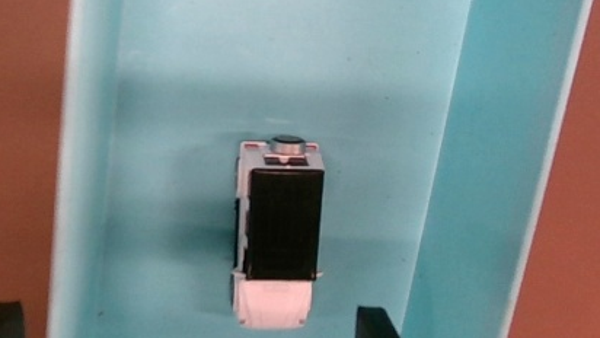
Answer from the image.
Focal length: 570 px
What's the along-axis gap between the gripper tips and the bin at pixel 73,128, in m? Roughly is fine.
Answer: 0.11 m
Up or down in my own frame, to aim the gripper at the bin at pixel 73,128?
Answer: Up
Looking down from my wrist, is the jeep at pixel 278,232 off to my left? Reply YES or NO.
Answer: NO
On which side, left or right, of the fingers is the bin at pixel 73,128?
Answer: Left
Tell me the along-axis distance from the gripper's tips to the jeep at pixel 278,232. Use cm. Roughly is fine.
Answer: 15 cm
